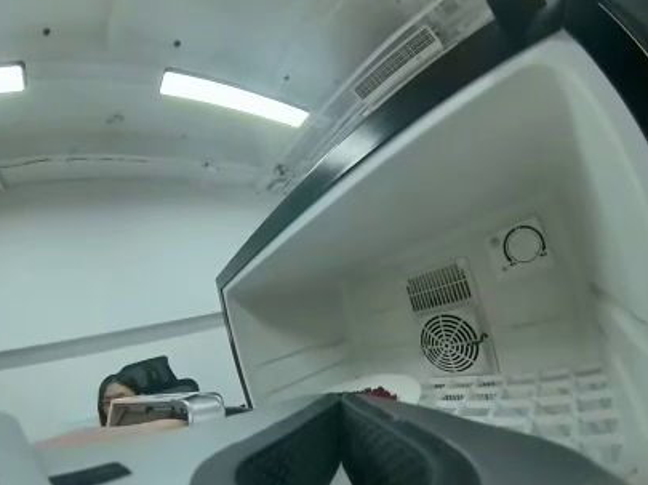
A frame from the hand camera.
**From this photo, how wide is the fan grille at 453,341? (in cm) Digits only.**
7.8

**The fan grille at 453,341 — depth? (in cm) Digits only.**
27.7

